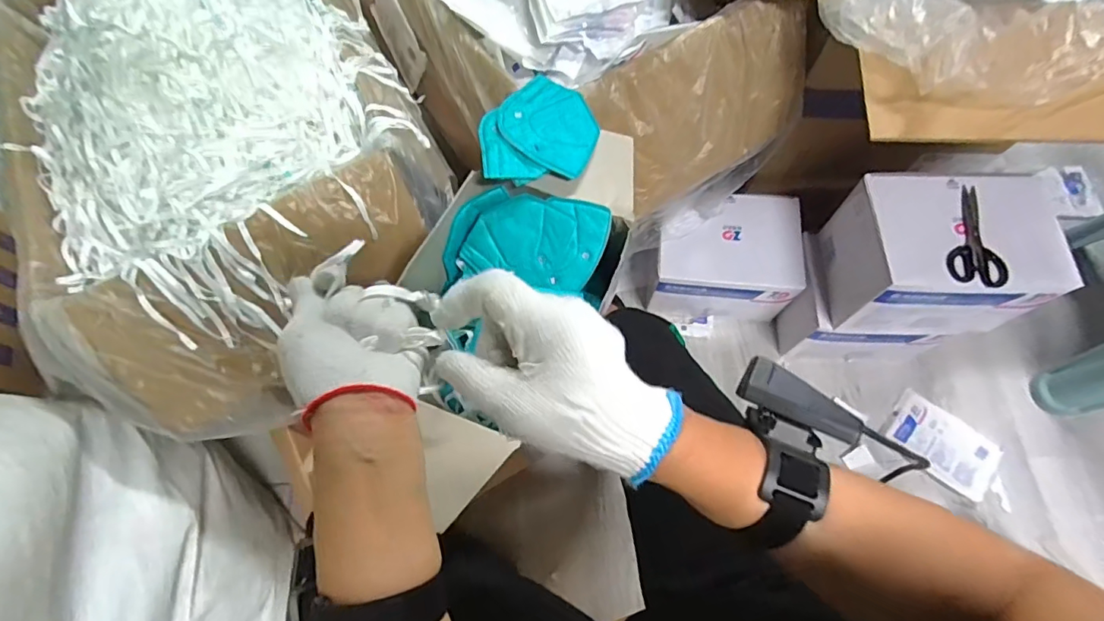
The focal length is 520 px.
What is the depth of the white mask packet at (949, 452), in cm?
103.0
